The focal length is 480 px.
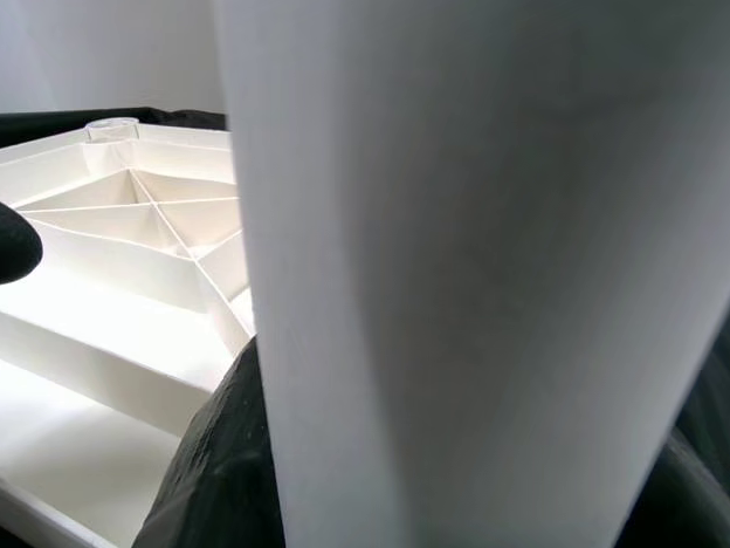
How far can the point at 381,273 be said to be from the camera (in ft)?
0.179

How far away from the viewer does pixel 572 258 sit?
2.00 inches

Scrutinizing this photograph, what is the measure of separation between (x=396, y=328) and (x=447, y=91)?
2.7cm

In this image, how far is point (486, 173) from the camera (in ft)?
0.161

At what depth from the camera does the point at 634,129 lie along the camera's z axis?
0.155 ft

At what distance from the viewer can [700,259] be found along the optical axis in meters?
0.054

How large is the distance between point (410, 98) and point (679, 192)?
1.19 inches

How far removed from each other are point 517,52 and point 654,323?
0.035 meters

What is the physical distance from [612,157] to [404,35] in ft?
0.080

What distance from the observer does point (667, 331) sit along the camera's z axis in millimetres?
57

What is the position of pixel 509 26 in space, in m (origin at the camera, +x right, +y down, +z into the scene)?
(0.014, -0.023, 0.044)

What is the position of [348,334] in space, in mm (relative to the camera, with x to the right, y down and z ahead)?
(-2, 7, 58)

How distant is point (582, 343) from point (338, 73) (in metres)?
0.041

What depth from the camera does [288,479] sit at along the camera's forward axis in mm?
63

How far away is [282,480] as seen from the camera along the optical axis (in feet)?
0.209

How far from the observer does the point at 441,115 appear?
48 mm

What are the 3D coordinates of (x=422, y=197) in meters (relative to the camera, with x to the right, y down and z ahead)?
(0.006, -0.008, 0.051)
